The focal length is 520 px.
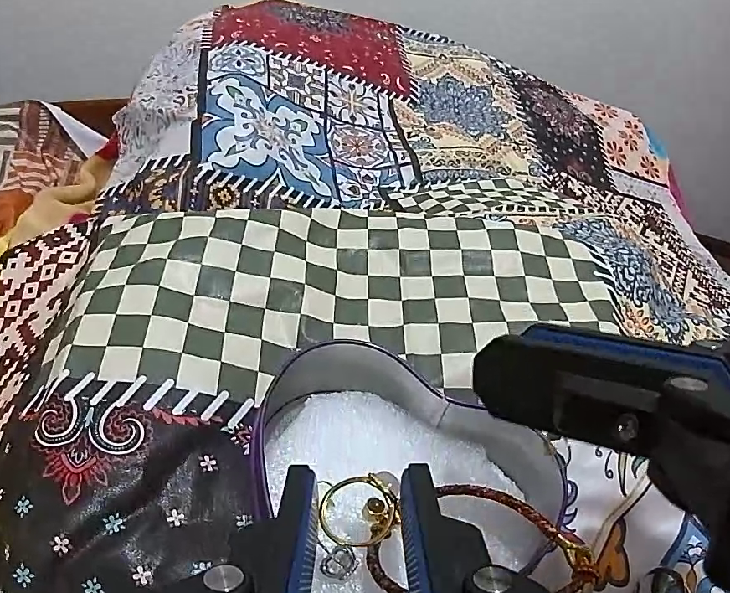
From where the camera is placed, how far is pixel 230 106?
40.7cm

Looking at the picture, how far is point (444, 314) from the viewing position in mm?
220

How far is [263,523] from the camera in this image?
0.092 m

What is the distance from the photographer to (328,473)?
147 millimetres

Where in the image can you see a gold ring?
[352, 502]

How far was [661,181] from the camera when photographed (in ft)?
2.214

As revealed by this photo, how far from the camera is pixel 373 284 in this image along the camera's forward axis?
23.2 centimetres

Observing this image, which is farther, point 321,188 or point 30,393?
point 321,188

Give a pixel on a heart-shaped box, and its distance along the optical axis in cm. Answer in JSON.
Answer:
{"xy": [444, 403], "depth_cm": 17.4}

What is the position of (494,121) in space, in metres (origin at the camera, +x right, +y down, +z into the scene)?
(0.153, -0.212, 0.579)

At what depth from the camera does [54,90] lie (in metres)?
1.164

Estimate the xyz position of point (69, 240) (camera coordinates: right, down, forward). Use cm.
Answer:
(-16.5, -3.5, 25.4)

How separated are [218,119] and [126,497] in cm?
33.2

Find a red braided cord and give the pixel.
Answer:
[495,496]

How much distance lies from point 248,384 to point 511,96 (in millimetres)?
575

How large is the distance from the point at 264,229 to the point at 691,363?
0.182 m

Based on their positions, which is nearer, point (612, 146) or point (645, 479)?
point (645, 479)

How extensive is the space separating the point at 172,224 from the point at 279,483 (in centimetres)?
13.3

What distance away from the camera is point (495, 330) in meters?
0.212

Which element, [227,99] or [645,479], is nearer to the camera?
[645,479]

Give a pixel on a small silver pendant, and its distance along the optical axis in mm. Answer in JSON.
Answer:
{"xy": [337, 564], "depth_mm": 121}
